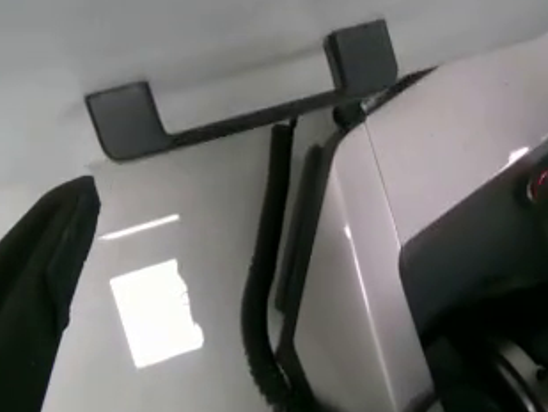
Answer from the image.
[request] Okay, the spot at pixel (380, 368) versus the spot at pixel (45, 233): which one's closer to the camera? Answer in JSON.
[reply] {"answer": "spot at pixel (45, 233)"}
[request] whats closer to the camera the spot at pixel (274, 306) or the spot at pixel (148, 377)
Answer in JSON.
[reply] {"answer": "spot at pixel (274, 306)"}
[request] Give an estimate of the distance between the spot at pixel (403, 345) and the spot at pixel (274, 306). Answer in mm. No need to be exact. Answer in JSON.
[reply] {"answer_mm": 102}
